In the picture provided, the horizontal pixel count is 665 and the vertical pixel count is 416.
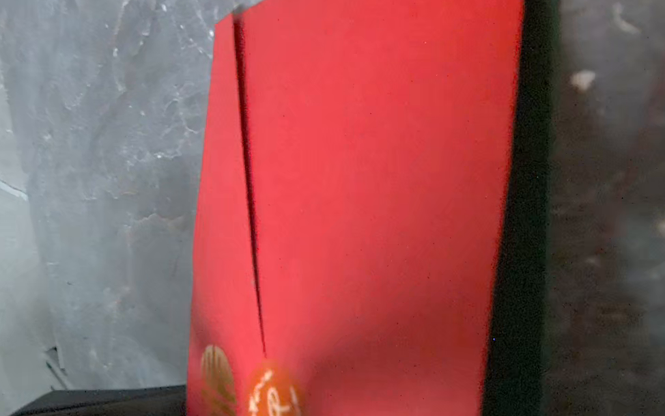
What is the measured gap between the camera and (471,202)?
7.4 cm

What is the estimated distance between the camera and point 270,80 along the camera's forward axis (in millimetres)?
123

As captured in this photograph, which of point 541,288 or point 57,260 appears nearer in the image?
point 541,288

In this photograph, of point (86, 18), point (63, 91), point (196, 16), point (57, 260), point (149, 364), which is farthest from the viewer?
point (57, 260)

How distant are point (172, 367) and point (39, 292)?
39.2 centimetres

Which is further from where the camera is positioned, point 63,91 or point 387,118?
point 63,91

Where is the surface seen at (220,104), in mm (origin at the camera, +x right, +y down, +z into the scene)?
(-35, -30, 143)

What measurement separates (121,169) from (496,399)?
0.217 meters

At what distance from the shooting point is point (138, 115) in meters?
0.217

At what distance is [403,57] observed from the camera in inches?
3.45

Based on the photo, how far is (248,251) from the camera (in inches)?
5.03

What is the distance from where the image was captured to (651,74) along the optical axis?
7.1 cm

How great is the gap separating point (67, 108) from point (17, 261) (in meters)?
0.317

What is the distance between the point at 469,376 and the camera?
72 mm

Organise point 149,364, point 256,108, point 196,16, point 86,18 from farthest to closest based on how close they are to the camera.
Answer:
point 149,364 → point 86,18 → point 196,16 → point 256,108

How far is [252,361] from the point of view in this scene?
0.410 ft

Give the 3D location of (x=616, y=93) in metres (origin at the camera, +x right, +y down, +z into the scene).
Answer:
(0.047, -0.018, 0.074)

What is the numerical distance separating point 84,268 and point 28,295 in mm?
259

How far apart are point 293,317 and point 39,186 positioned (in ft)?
1.268

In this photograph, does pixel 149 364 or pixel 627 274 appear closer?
pixel 627 274

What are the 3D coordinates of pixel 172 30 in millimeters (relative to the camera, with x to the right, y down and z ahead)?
(-62, -64, 179)

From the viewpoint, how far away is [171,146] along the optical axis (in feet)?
0.647

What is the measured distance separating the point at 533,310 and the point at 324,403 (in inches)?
1.86
